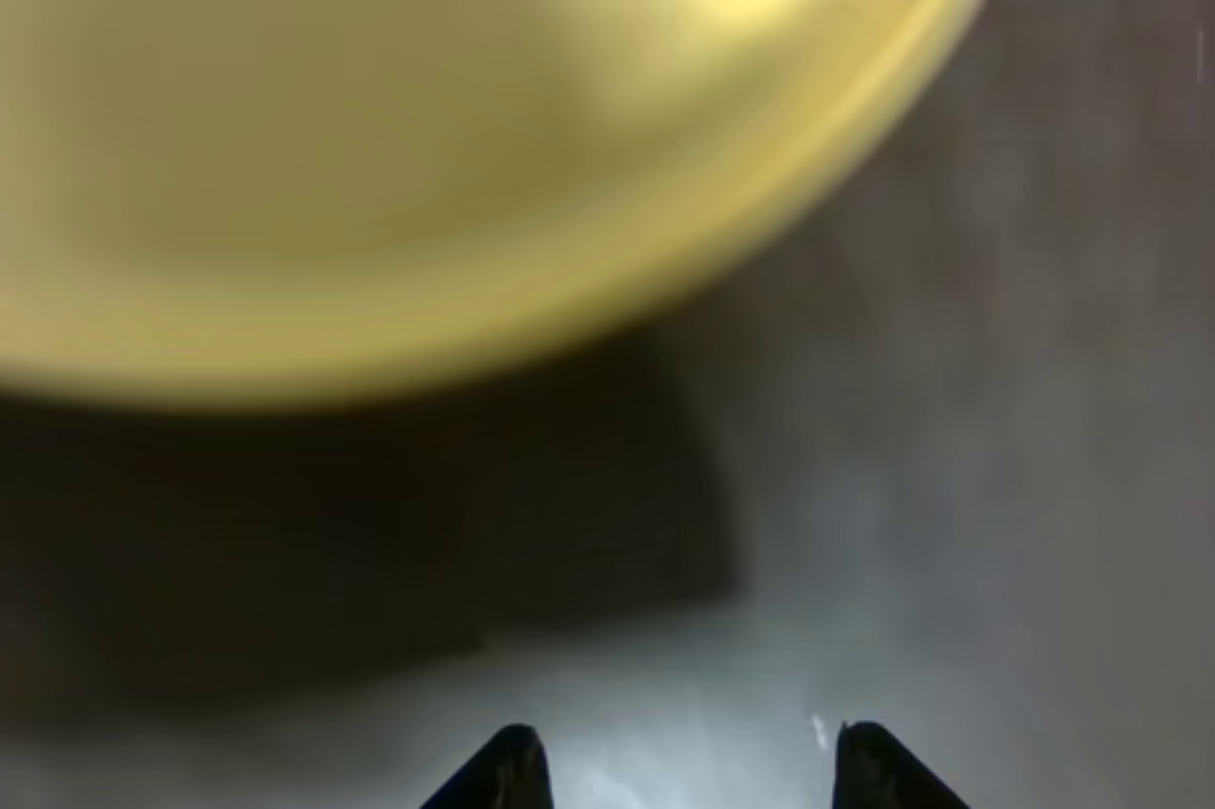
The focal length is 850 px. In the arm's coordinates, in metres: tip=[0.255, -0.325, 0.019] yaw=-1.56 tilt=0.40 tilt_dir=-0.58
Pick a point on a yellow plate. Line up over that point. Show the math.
Yellow plate: pixel (212, 204)
Spot straight below the gripper: (635, 687)
Offset right in the image ≈ -0.050 m
Offset up in the image ≈ 0.064 m
Image right, in the arm's axes = (cos(yaw), sin(yaw)) = (cos(-1.56), sin(-1.56)) = (0.011, -1.000)
Image up, in the arm's axes = (-sin(yaw), cos(yaw)) = (1.000, 0.011)
Move = offset right × image right + offset up × image up = -0.050 × (0.011, -1.000) + 0.064 × (1.000, 0.011) = (0.063, 0.051) m
Goal = tip + move = (0.255, -0.325) + (0.063, 0.051) = (0.318, -0.274) m
Length of the move = √(0.063² + 0.051²) = 0.081 m
Already lined up (within 0.02 m)? 0.081 ≥ 0.02, so no
